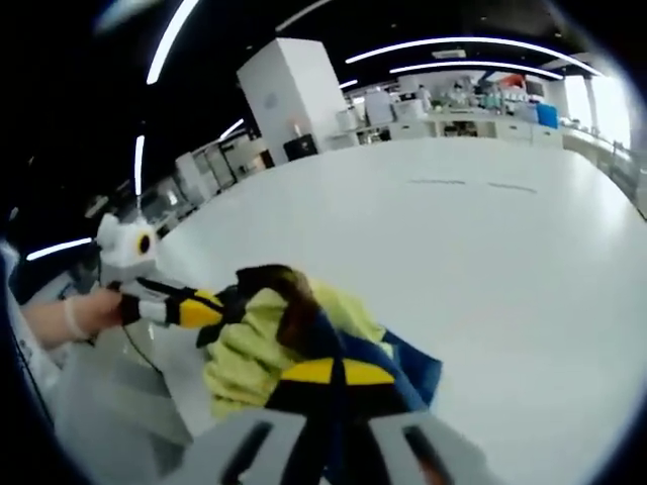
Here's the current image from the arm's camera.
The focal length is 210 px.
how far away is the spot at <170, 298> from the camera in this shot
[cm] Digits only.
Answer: 18.3
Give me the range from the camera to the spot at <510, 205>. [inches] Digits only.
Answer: 10.0
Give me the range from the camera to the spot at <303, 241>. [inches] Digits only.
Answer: 14.2
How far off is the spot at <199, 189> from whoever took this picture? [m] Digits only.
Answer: 4.913
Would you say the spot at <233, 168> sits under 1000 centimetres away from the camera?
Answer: Yes
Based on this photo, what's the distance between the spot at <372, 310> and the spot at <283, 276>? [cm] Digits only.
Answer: 9.3
